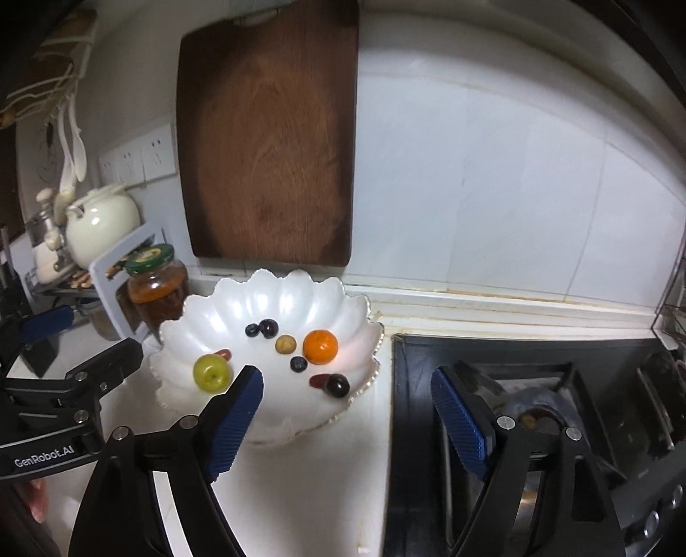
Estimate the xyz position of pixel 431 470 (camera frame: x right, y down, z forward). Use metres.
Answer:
(0.085, 0.175, 0.212)

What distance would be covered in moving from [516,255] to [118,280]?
61.5cm

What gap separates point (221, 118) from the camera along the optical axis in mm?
268

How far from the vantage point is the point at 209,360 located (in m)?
0.268

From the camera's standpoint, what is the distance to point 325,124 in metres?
0.265

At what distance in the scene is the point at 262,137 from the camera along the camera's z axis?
0.925 feet

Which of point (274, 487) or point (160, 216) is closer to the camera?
point (274, 487)

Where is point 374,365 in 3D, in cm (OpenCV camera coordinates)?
(2.8, 7.0, 25.7)

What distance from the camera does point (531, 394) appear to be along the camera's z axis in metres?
0.225

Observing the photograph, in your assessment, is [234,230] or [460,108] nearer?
[460,108]

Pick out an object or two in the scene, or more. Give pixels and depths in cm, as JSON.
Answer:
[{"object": "green fruit", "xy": [210, 373], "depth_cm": 26.2}, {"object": "scalloped white dish", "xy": [275, 296], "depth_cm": 40.5}, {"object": "dark plum", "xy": [337, 384], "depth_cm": 27.2}]

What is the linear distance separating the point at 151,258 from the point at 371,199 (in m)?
0.319

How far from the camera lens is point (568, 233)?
30.9cm

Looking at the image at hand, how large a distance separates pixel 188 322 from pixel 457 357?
38.1 cm

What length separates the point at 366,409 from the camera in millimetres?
283

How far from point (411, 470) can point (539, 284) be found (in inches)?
14.36

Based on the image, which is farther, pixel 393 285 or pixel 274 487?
pixel 393 285

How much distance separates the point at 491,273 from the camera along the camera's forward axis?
0.375 metres
